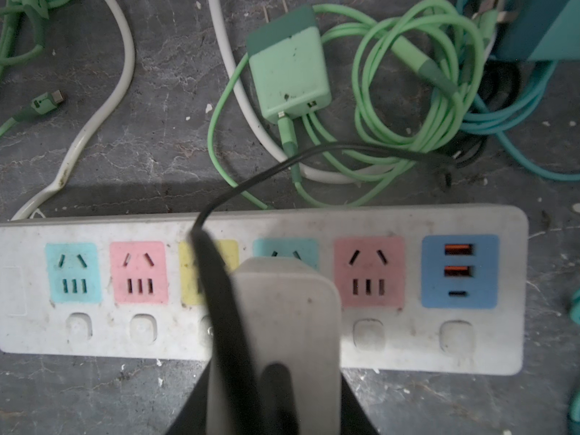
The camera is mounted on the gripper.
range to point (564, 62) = 0.15 m.
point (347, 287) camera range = 0.13 m.
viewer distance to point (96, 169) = 0.17 m.
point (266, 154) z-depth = 0.16 m.
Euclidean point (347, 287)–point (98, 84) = 0.22 m.
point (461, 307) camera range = 0.12 m.
